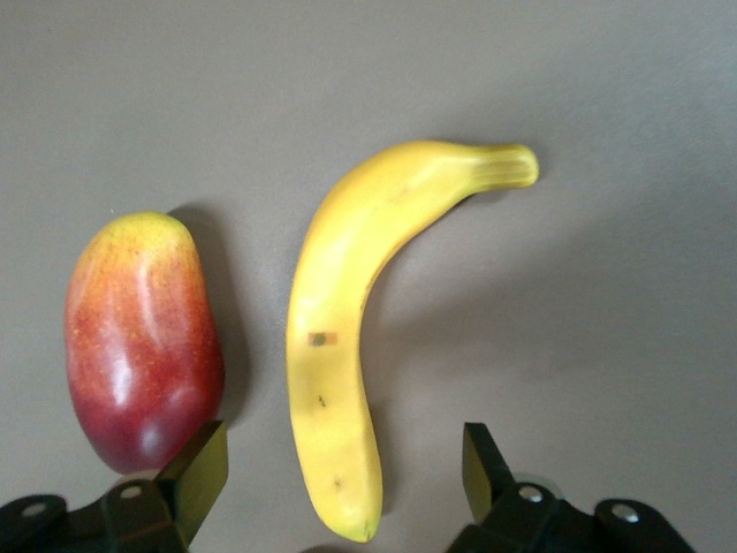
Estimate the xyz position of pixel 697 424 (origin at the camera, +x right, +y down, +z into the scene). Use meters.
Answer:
(0.144, 0.063, 0.195)

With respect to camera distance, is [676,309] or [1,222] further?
[1,222]

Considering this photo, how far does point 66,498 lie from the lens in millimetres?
262

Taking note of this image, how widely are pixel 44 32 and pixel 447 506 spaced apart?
1.026ft

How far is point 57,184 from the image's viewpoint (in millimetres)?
234

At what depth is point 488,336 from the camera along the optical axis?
8.13 inches

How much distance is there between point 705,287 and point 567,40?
11.9 cm

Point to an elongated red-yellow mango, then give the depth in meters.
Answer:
(142, 341), 0.180 meters

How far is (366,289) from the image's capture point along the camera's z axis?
0.181 meters

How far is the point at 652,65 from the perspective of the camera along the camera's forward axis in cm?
17.9

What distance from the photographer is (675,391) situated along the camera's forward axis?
0.195 metres

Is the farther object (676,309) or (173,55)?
(173,55)

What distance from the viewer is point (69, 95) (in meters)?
0.226

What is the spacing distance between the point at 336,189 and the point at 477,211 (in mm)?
65

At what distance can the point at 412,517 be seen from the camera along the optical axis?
0.226 meters

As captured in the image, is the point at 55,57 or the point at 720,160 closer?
the point at 720,160

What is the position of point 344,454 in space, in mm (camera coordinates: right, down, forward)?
(-12, 73, 189)

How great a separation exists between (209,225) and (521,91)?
0.158 meters
